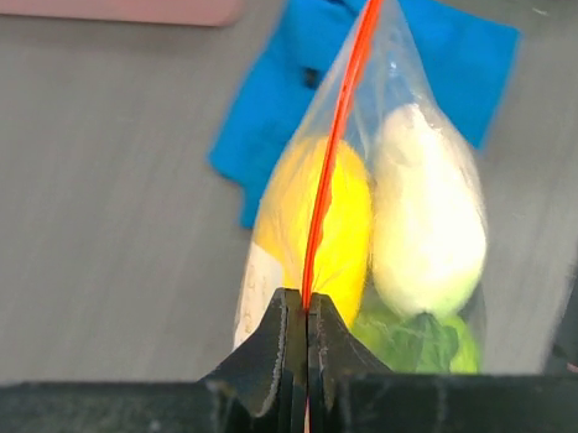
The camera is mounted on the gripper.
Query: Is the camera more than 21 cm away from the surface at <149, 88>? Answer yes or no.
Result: yes
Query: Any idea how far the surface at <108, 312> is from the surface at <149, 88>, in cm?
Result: approx. 21.9 cm
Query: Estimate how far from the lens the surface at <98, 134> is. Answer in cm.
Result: approx. 48.8 cm
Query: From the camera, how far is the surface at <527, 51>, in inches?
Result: approx. 17.3 in
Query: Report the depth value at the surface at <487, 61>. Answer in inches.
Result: approx. 16.8 in
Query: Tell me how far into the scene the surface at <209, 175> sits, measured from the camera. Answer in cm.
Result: approx. 46.4 cm
